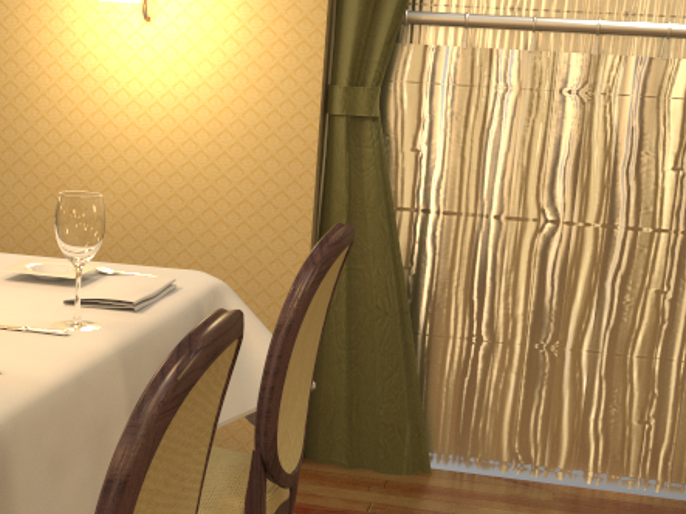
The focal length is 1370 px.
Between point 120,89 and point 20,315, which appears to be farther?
point 120,89

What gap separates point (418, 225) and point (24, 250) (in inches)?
47.5

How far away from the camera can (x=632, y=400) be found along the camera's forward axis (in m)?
4.12

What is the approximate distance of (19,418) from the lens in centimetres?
184

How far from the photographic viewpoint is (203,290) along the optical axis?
9.13 ft

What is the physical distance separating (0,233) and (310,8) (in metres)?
1.17

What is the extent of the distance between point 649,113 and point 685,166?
7.1 inches

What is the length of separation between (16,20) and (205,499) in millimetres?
2196

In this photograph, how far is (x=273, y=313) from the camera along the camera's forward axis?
4081 mm

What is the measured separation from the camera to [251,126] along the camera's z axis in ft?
13.2

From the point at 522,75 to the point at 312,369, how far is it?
1727 mm

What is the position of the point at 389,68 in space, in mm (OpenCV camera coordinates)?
(131, -546, 4107)

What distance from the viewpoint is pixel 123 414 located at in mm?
2227

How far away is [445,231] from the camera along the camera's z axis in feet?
13.6

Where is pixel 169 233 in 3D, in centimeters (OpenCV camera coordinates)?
(-52, -7, 410)

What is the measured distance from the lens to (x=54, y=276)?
2672mm

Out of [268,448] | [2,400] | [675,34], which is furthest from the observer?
[675,34]

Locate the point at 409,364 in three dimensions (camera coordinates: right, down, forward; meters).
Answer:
(0.20, 0.32, 4.10)

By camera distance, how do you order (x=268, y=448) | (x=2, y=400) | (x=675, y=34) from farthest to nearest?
(x=675, y=34) > (x=268, y=448) > (x=2, y=400)

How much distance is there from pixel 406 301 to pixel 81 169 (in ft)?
3.44

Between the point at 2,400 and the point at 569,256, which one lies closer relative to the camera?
the point at 2,400

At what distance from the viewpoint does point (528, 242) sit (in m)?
4.11

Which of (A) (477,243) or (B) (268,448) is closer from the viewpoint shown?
(B) (268,448)
